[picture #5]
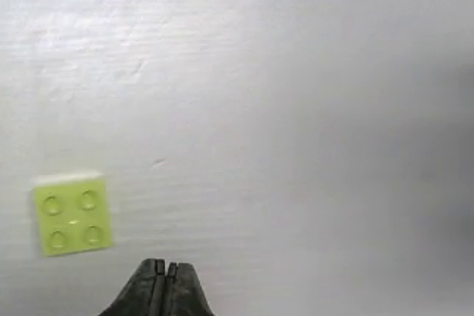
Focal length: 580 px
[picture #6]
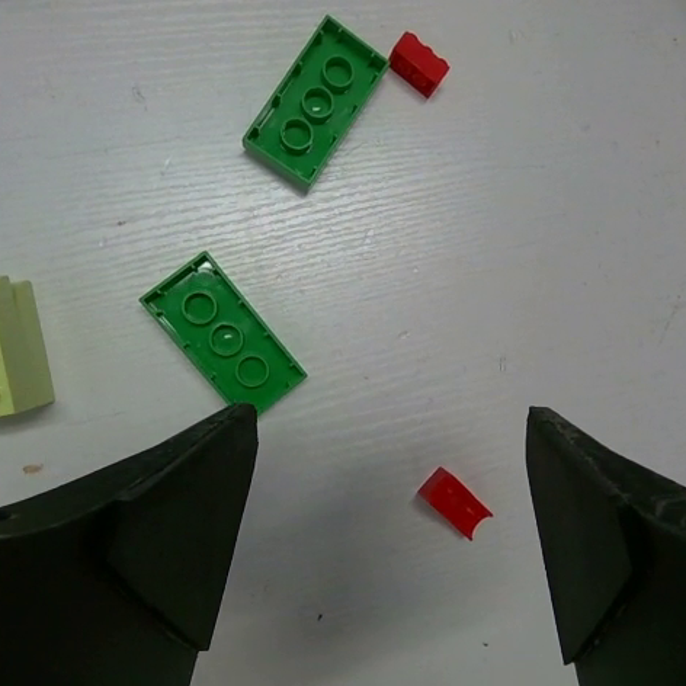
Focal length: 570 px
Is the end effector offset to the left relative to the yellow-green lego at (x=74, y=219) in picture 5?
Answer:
no
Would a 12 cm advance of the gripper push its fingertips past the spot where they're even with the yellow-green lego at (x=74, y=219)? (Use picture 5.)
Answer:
yes
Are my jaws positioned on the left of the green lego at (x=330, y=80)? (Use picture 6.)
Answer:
no
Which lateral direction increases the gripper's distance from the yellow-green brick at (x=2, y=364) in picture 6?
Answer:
right
